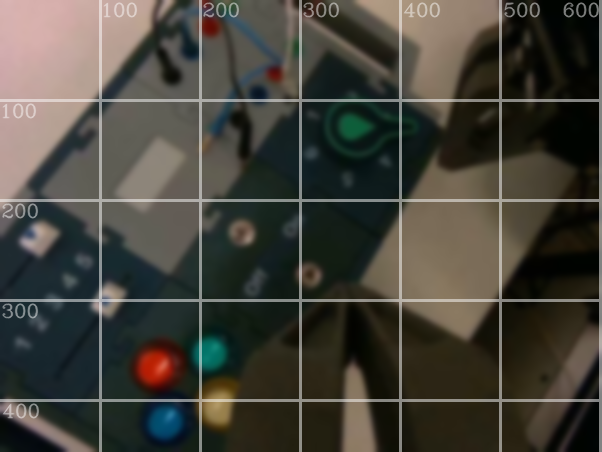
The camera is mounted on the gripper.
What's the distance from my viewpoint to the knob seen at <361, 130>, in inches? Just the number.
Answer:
10.8
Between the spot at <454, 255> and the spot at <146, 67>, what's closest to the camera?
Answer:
spot at <146, 67>
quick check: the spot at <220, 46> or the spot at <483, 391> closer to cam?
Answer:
spot at <483, 391>
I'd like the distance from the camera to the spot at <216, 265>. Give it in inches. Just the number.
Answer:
10.8
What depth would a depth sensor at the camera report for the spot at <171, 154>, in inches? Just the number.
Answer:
11.1
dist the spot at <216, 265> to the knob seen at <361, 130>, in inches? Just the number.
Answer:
5.3
